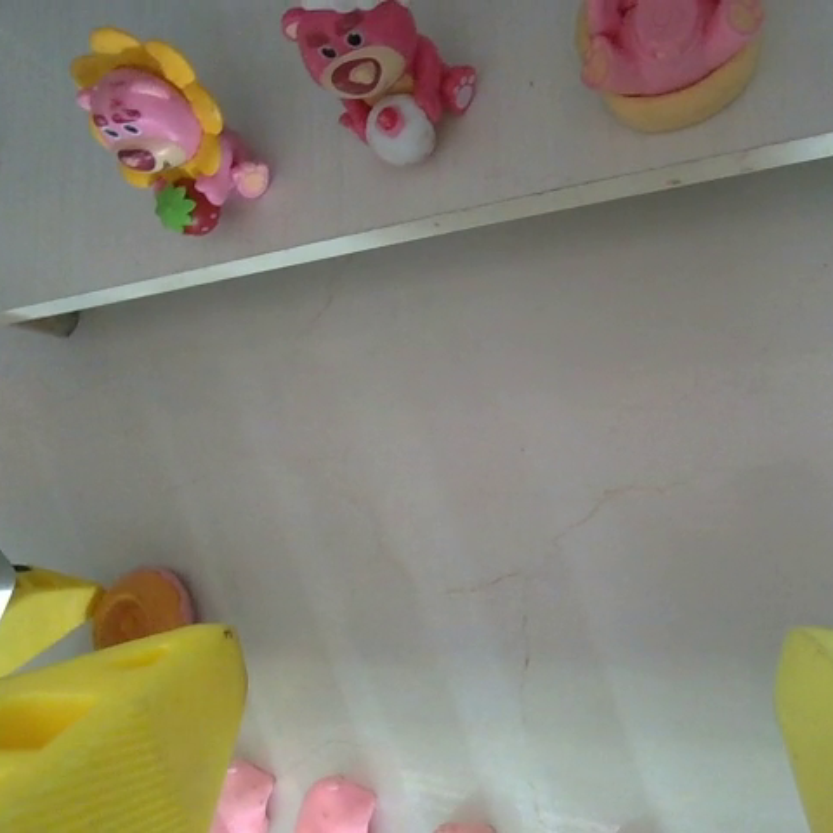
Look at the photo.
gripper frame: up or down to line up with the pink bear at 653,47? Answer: Up.
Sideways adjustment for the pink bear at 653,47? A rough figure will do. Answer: 0.04m to the right.
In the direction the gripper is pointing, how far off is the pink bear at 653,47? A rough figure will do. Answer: About 0.14m.
